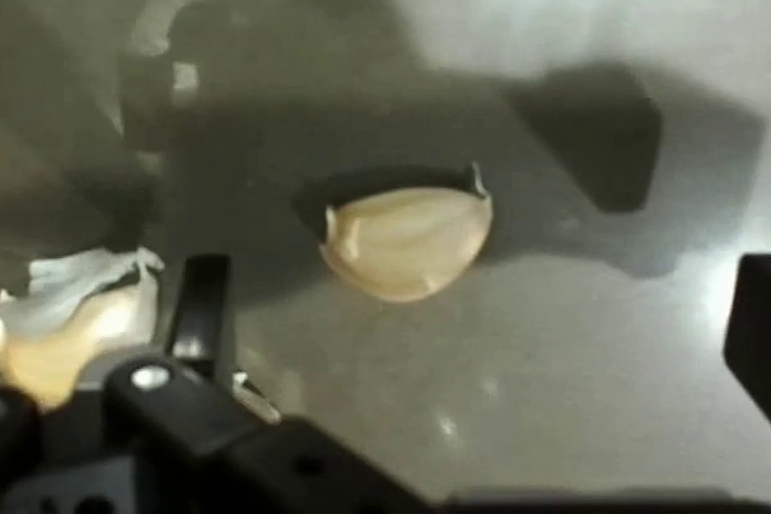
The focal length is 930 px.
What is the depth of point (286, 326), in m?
0.184
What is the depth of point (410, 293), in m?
0.175
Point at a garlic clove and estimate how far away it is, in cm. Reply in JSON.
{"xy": [406, 236], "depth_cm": 16.9}
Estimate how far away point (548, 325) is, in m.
0.186
